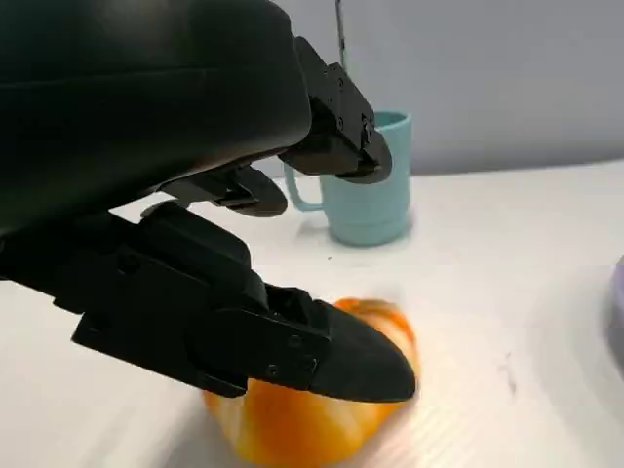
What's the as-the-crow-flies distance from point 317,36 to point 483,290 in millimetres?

329

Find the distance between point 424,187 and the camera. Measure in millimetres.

407

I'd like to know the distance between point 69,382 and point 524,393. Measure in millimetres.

255

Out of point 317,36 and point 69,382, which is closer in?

point 69,382

